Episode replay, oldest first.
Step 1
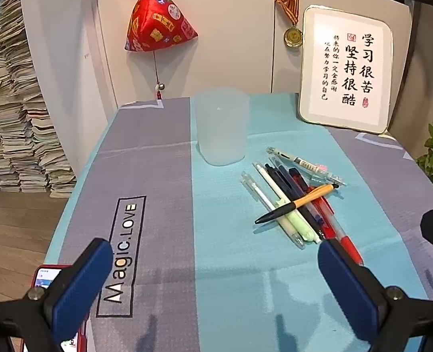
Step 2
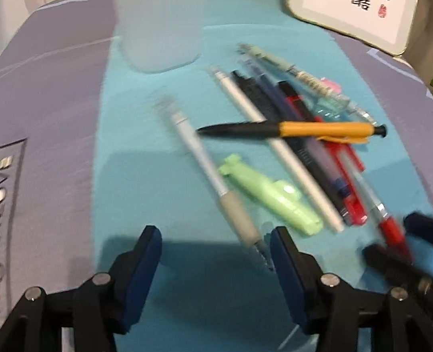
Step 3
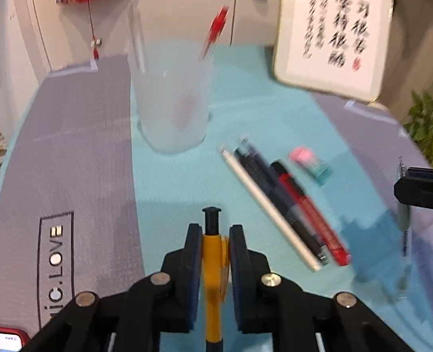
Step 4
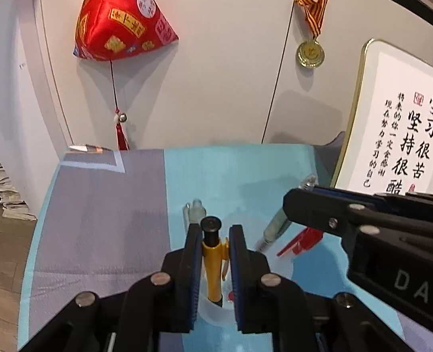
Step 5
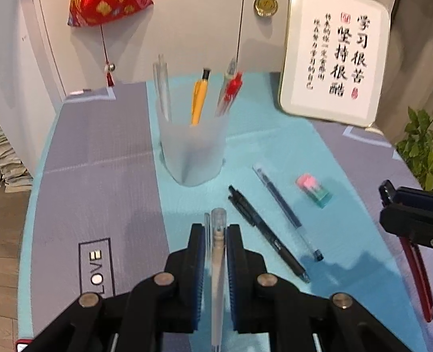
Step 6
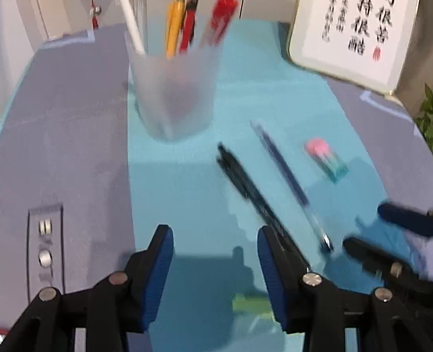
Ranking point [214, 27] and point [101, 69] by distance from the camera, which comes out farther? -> point [101, 69]
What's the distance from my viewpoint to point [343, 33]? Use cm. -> about 26.1 centimetres
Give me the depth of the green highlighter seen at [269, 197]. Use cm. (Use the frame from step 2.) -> about 13.0 centimetres
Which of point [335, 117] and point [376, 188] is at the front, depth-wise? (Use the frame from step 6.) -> point [376, 188]
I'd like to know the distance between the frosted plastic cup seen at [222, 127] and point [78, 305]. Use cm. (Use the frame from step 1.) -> about 27.5 centimetres
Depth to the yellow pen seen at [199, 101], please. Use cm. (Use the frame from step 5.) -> about 25.5 centimetres
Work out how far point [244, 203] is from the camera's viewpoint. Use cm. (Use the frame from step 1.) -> about 30.0 centimetres
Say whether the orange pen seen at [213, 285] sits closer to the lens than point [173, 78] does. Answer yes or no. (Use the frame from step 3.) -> yes
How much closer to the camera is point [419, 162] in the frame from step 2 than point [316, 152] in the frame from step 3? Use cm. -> 9.4 centimetres
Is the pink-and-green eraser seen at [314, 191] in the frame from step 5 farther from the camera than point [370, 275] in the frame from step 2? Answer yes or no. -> yes
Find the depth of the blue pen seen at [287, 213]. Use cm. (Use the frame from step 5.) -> about 27.2 centimetres
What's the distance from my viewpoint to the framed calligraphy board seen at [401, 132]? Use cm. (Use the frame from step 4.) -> about 25.2 centimetres
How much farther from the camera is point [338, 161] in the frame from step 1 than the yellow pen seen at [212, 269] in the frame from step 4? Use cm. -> 23.1 centimetres
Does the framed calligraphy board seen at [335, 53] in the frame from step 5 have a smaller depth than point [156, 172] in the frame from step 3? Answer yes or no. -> no
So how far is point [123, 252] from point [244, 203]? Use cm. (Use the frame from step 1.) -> about 15.5 centimetres
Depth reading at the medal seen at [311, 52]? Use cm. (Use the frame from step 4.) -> about 45.6 centimetres
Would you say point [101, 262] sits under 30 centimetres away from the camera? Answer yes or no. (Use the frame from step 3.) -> yes
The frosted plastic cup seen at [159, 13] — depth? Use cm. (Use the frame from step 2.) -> about 13.7 centimetres
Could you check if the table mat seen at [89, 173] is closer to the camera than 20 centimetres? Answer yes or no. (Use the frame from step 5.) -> no
